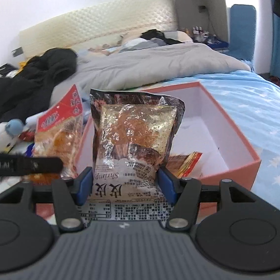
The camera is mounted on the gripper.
I'd like to know the distance between the shrimp packet at (135, 134) and the spot at (170, 200). I need it in inches. Answer: About 2.3 in apart.
I'd like to know the distance between the spot at (238, 107) and the spot at (134, 154). I need it in inches. Answer: About 22.4 in apart.
I'd like to know the distance between the spot at (52, 11) and the spot at (169, 76). I need it in inches. Answer: About 68.7 in apart.
I'd like to know the distance between the spot at (90, 191) and the spot at (108, 141). I need it in inches. Answer: About 1.6 in apart.
Say which is nearer to the lens: the shrimp packet at (135, 134) or the spot at (169, 76). Answer: The shrimp packet at (135, 134) is the nearer one.
What depth would a depth sensor at the camera report for the spot at (90, 191), in inches? Answer: The camera is 4.3 in from the spot at (90, 191).
